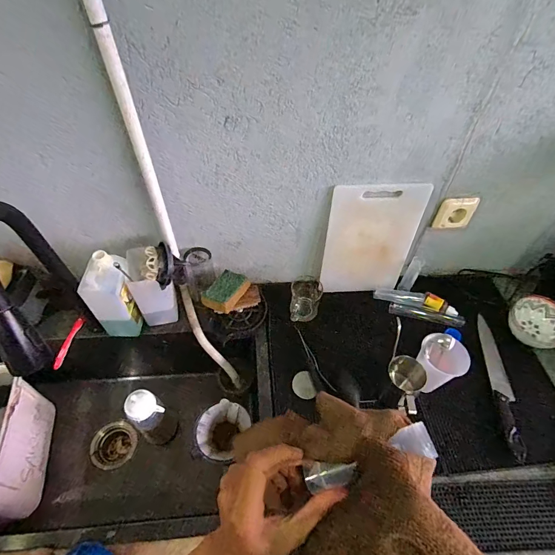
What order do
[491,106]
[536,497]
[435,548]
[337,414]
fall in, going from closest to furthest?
1. [435,548]
2. [337,414]
3. [491,106]
4. [536,497]

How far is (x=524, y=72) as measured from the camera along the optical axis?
51.9 centimetres

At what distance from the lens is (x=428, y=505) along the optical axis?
24.0 cm

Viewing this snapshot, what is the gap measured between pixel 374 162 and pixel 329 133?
10.7 cm

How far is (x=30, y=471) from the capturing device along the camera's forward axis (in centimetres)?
73.2

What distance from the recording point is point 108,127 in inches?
25.45

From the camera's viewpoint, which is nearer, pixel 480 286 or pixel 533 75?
pixel 533 75

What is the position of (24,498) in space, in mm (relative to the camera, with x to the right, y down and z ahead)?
(-520, 454, 708)

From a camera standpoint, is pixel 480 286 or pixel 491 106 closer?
pixel 491 106

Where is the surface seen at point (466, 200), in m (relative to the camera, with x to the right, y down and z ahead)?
(0.390, -0.158, 0.711)

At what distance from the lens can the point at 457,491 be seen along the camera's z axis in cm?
62.8

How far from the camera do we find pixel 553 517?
601 millimetres

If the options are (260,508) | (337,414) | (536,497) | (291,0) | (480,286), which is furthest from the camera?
(480,286)

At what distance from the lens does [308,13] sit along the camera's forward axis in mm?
437

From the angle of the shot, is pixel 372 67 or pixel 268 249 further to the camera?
pixel 268 249

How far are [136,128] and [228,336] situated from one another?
465 mm

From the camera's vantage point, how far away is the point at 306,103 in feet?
1.72

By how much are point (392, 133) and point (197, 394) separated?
30.72 inches

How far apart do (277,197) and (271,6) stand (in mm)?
304

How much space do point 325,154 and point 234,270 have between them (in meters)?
0.36

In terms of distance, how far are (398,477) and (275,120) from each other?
0.50m

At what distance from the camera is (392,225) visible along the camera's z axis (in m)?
0.73

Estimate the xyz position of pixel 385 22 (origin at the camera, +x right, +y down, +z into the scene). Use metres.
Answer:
(0.142, -0.334, 0.451)
